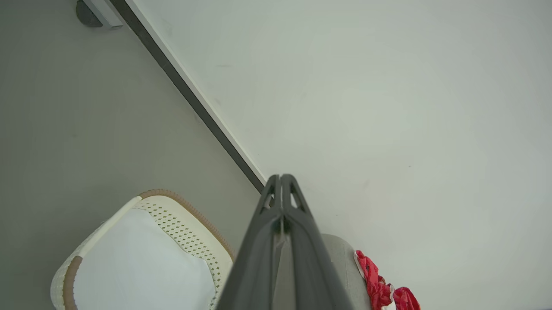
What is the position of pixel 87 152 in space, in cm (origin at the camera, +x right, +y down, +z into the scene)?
(-40.5, -2.5, 43.3)

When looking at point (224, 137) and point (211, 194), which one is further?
point (224, 137)

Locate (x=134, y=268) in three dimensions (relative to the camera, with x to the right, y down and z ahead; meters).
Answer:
(-0.271, 0.199, 0.388)

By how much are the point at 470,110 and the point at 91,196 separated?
1.02 m

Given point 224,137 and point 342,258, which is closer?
point 342,258

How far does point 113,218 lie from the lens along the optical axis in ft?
0.93

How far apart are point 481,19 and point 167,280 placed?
0.97 meters

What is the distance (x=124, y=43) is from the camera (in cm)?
59.4

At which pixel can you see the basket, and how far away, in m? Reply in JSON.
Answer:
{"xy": [180, 223], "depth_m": 0.455}

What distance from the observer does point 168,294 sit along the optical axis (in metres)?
0.42

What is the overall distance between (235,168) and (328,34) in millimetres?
572

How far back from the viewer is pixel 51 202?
356mm

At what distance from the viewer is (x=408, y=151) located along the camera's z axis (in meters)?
0.73

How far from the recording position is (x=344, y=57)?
0.60 m

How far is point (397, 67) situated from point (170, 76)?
71.5 cm

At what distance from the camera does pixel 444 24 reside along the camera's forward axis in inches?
20.28

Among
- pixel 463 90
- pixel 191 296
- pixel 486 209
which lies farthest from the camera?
pixel 486 209

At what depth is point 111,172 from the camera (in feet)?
1.52
